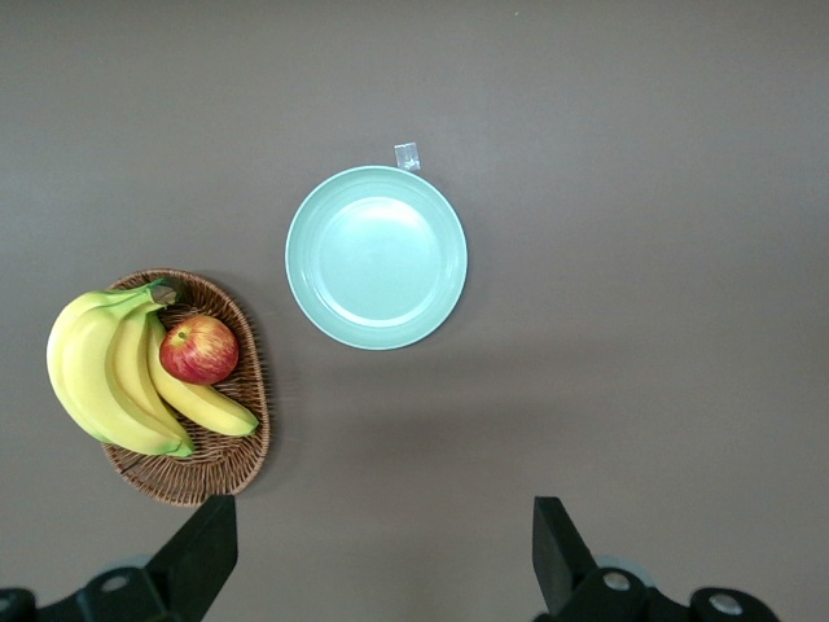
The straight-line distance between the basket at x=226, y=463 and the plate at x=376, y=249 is 30.5 cm.
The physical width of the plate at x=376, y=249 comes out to 19.4 cm.
